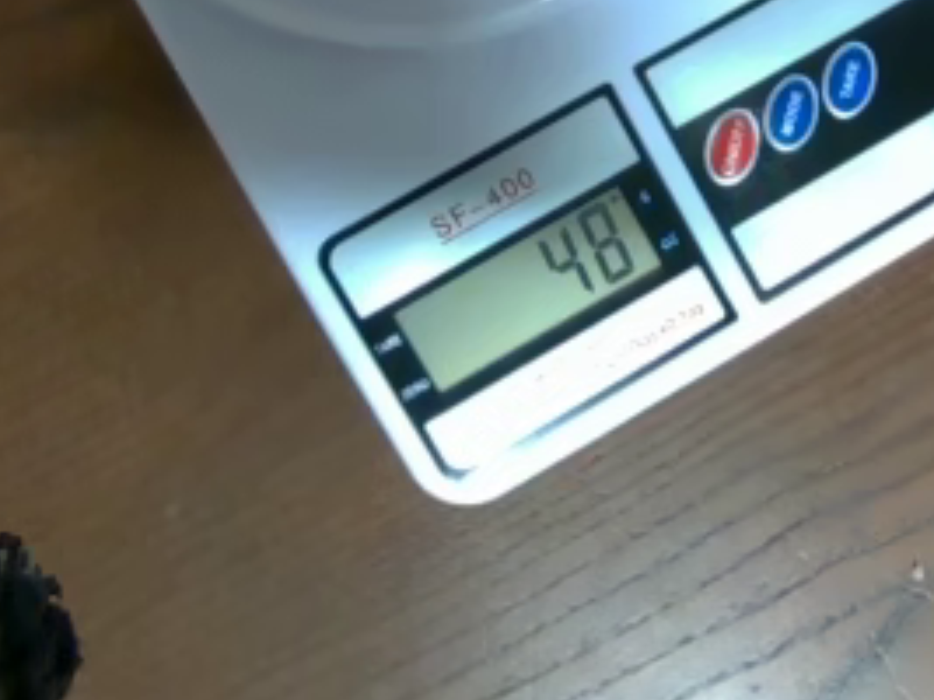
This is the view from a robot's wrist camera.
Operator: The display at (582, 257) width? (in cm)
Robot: It's about 1.8 cm across.
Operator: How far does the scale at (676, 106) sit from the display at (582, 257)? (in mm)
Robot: About 36 mm.
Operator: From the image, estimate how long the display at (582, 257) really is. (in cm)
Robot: Around 5.0 cm long.
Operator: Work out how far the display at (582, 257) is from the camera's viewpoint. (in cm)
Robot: Close to 23.0 cm.
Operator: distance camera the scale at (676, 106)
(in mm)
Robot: It's roughly 232 mm from the lens.
